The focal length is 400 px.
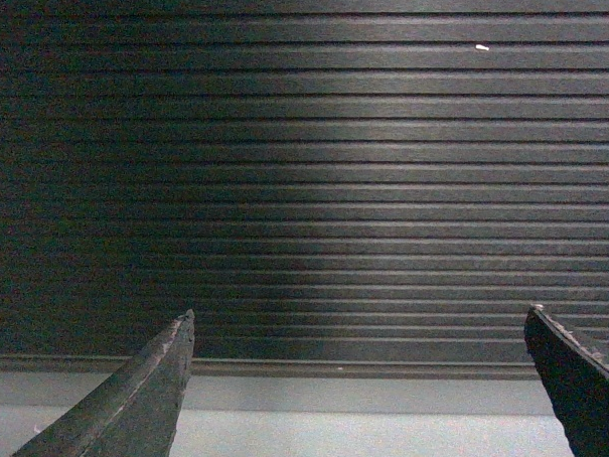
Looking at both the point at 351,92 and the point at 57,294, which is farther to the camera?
the point at 57,294

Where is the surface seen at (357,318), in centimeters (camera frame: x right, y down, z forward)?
(7.0, 11.7, 52.0)

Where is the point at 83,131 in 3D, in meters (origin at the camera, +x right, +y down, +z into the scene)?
(-0.222, -0.098, 0.413)

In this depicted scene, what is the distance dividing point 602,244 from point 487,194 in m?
0.154

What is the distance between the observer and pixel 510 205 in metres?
0.432

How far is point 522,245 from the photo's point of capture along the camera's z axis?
0.452 m

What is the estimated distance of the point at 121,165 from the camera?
0.428m

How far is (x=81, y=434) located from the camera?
0.216 feet

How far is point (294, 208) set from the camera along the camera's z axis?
44.4 cm

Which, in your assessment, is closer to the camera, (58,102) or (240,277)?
(58,102)

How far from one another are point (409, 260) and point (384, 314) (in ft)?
0.290

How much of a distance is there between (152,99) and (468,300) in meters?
0.425

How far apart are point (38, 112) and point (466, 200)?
0.446 m

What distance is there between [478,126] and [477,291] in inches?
8.17

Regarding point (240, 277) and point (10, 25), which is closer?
point (10, 25)

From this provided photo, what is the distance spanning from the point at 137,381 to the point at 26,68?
423mm

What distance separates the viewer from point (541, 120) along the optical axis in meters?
0.383

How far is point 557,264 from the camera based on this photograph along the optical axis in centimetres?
46.2

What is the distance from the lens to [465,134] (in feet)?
1.289

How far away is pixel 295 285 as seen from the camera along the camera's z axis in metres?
0.499

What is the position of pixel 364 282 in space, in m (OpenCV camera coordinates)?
(0.074, 0.066, 0.490)
